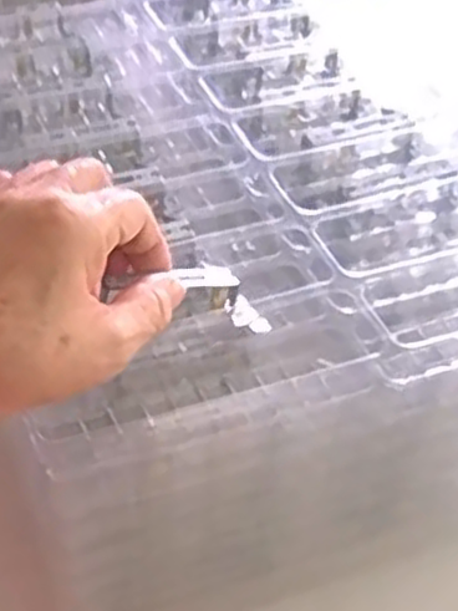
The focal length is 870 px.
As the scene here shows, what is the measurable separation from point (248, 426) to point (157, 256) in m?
0.089

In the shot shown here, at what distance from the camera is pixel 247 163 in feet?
1.670

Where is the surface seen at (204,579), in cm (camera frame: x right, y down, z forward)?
(-1.3, 14.5, 44.7)

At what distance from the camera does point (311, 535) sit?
1.521ft

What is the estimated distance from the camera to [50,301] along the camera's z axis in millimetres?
328

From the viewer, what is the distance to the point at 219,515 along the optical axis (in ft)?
1.368

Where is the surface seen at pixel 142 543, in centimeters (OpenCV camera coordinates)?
(-4.1, 11.4, 40.4)

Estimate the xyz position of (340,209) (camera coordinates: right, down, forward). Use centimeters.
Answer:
(5.8, -4.9, 47.0)

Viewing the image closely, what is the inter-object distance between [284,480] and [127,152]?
0.796 feet

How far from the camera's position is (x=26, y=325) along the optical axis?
12.72 inches

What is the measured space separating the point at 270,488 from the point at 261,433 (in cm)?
4.1

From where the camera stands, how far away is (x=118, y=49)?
0.637 m

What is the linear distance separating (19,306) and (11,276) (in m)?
0.012

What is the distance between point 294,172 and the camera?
1.766ft

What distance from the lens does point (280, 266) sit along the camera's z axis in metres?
0.473

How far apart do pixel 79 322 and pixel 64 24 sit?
1.201ft

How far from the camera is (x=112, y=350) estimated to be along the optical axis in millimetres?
346
